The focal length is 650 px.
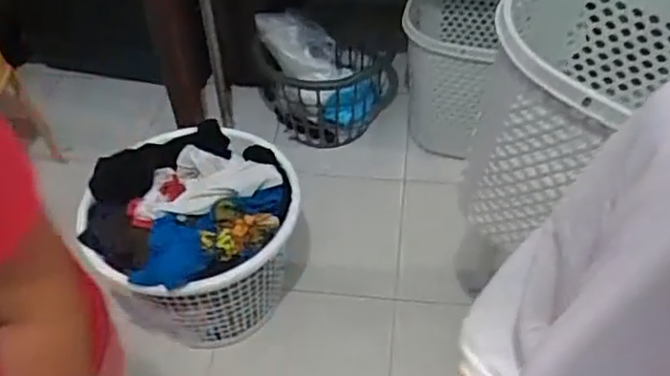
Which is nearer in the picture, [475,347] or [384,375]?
[475,347]

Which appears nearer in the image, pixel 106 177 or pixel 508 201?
pixel 508 201

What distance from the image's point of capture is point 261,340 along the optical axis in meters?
1.453

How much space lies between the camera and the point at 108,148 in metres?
1.941

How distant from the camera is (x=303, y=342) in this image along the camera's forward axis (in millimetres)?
1455

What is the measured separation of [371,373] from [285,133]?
78.7 cm

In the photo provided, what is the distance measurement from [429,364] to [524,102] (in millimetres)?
745

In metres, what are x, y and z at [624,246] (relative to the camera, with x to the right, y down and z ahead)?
(0.119, 0.024, 0.269)

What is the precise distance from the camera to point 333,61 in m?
1.843

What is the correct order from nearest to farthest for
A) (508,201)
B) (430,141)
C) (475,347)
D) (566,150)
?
1. (475,347)
2. (566,150)
3. (508,201)
4. (430,141)

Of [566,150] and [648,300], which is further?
[566,150]

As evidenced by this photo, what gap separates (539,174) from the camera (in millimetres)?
928

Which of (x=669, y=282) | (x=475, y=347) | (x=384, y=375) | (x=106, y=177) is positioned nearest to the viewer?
(x=669, y=282)

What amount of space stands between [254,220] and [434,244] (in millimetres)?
560

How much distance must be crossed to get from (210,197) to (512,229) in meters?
0.567

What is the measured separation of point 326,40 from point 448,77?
1.129 ft

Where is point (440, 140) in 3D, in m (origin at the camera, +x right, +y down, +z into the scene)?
(0.277, -0.124, 1.715)

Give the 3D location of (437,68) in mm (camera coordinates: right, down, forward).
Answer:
(255, -298, 1625)

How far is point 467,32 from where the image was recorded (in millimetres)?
1816

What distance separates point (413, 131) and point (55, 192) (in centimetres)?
102.0

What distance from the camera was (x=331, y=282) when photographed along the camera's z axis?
5.060ft

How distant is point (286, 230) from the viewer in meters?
1.294

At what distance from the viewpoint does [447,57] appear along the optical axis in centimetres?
160.7
